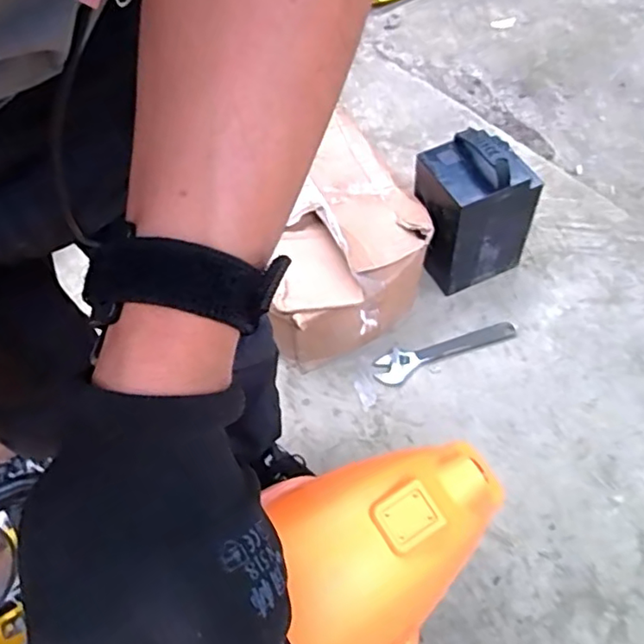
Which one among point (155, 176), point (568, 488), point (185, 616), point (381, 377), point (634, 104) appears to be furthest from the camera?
point (634, 104)

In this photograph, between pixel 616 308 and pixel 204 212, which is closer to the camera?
pixel 204 212

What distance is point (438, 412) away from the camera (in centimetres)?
106.4

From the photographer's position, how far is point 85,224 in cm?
39.4

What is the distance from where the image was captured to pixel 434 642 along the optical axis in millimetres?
864

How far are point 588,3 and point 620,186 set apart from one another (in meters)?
0.751

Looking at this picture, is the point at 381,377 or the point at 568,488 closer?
the point at 568,488

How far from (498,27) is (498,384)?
3.894ft

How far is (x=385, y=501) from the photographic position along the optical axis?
57.7 centimetres

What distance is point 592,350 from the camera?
1.106 metres

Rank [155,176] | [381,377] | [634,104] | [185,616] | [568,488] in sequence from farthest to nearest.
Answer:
[634,104], [381,377], [568,488], [155,176], [185,616]

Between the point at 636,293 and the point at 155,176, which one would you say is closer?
the point at 155,176

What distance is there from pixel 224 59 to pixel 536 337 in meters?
1.061

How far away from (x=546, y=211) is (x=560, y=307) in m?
0.255

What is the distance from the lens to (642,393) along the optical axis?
1.060m

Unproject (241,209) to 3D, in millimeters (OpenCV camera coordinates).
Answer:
(-26, -36, 184)

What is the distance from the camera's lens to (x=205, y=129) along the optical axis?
17.8 cm

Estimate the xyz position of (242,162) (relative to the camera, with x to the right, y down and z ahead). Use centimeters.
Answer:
(-2.5, -5.0, 18.1)

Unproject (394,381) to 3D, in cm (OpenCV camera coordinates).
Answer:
(13.7, 11.2, 110.2)

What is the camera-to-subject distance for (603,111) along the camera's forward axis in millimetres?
1459

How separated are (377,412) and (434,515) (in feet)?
1.631

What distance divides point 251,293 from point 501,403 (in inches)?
37.90

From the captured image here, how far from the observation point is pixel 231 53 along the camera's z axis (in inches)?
6.89
